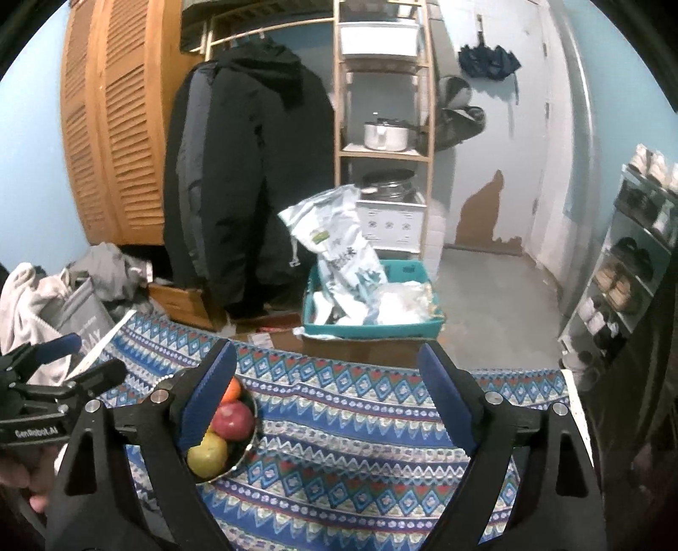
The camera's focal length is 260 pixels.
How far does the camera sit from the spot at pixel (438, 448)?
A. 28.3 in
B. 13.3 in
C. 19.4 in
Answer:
B
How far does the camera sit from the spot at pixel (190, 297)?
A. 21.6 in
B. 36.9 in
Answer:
B
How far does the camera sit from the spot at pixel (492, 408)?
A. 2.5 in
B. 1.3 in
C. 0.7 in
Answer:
A
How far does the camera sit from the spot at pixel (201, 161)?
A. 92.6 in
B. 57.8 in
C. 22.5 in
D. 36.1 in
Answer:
C
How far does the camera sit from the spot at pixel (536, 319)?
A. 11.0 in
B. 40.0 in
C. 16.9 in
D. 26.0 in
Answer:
B
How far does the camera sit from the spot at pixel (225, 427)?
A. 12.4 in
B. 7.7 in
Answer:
A
